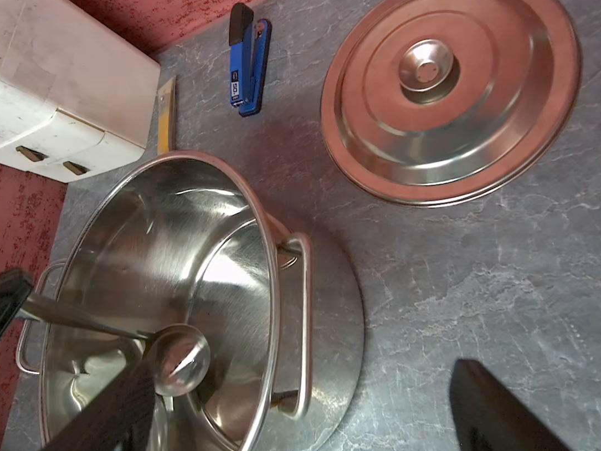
how much further forward from the fingertips to the lid at (452, 80)
[cm] Answer in JSON. Answer: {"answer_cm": 31.3}
For the next grasp on the lid at (452, 80), shift left or shift right? Answer in JSON. Answer: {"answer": "right"}
